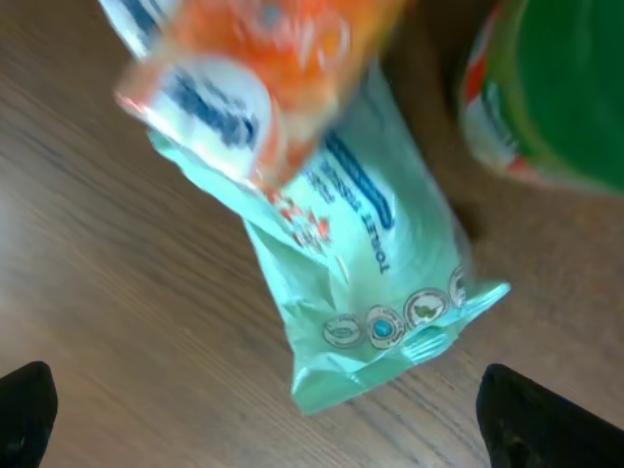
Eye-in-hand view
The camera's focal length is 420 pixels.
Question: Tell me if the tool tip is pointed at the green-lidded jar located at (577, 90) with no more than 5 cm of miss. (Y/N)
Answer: N

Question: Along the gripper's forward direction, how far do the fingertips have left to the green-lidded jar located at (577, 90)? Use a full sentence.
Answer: Only counting the approach direction, the green-lidded jar located at (577, 90) is forward of the fingertip plane by 10 mm.

